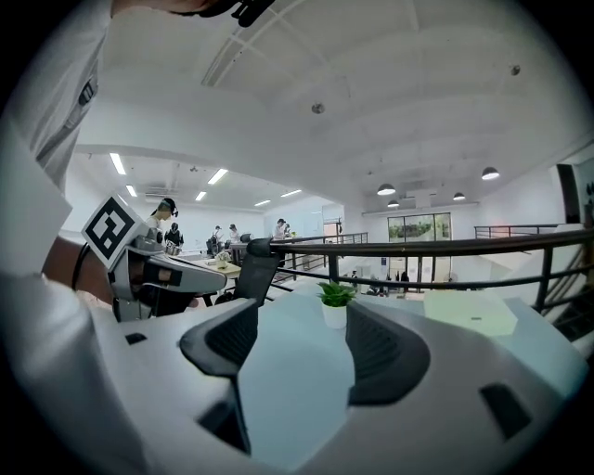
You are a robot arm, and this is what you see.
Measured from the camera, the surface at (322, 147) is 3.63 m away.
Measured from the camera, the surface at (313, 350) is 0.34 m away.
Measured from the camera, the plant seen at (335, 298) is 0.44 m away.
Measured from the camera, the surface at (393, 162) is 4.03 m away.
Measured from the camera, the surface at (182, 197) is 5.16 m away.
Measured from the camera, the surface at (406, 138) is 2.81 m away.
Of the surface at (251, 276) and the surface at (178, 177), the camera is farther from the surface at (178, 177).
